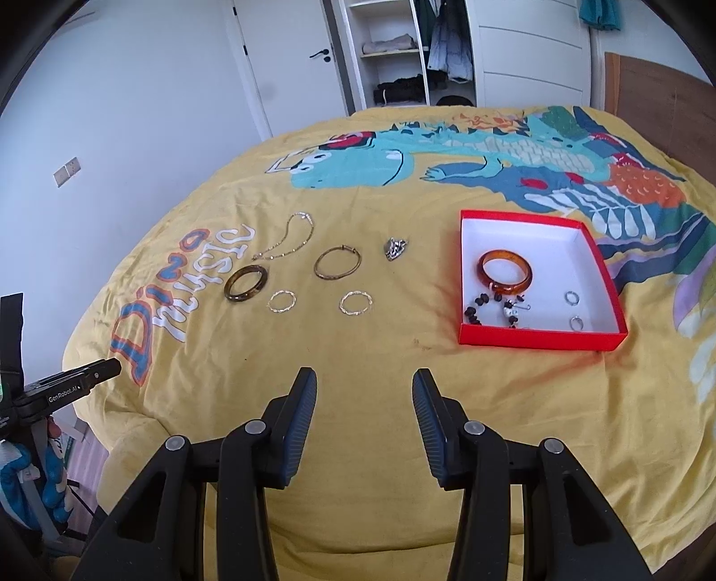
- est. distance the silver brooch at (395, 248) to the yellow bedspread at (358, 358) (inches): 7.2
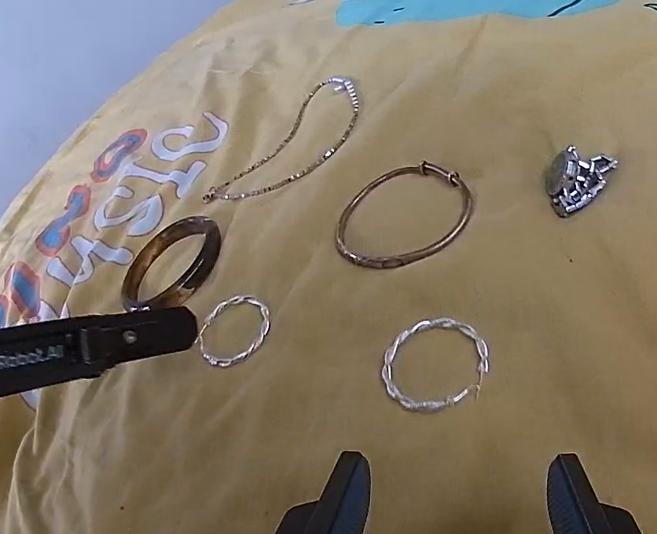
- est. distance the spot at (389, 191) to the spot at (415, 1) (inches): 12.0
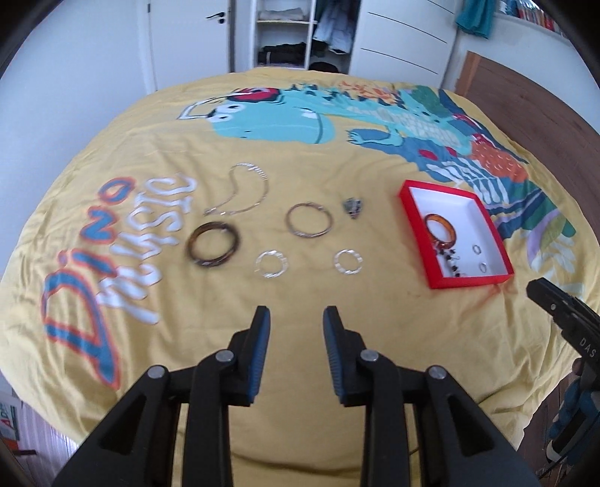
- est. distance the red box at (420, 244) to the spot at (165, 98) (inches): 42.0
